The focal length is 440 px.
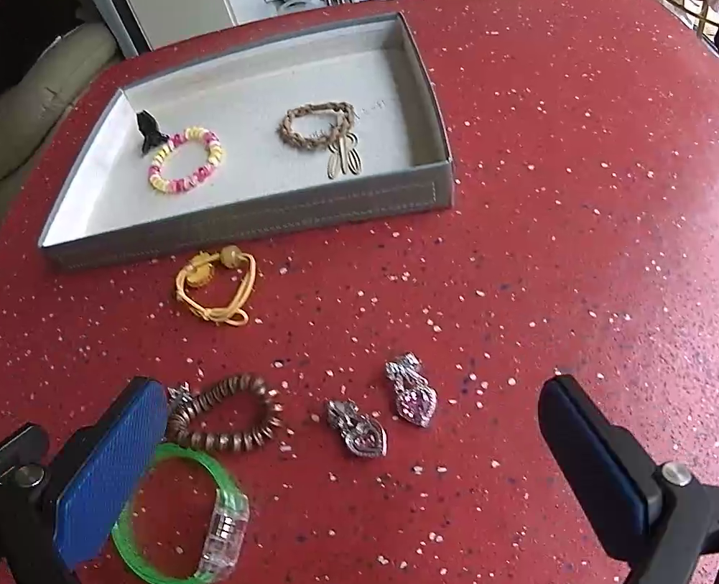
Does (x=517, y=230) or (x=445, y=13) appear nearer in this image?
(x=517, y=230)

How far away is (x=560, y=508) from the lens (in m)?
0.160

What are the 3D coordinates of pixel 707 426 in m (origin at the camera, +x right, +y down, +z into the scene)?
(0.168, 0.069, 0.158)

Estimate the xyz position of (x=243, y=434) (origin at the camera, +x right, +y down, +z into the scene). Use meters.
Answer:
(-0.054, 0.067, 0.195)

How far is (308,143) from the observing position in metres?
0.292

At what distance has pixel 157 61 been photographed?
468 mm

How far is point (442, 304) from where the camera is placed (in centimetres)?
22.3

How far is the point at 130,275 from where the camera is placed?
0.276 meters

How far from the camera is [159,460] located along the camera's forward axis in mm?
203

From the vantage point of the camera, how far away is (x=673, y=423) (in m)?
0.164

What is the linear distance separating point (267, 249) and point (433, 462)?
0.156 meters

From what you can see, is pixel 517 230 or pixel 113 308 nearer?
pixel 517 230

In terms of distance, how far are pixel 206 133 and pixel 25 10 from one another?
1270 mm

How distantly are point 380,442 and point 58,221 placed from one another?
0.937 ft

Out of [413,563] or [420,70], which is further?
[420,70]

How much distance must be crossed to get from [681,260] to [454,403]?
0.156 m

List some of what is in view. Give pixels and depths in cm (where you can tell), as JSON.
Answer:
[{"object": "grey tray", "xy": [247, 218], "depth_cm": 24.8}, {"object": "yellow cord bracelet", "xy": [217, 287]}, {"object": "brown wooden bead bracelet", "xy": [225, 413]}, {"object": "pink-yellow bead bracelet", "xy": [186, 169]}, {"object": "red table", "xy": [650, 210], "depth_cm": 22.4}, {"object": "brown braided bracelet", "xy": [317, 126]}]

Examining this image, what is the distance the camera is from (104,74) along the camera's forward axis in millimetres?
500
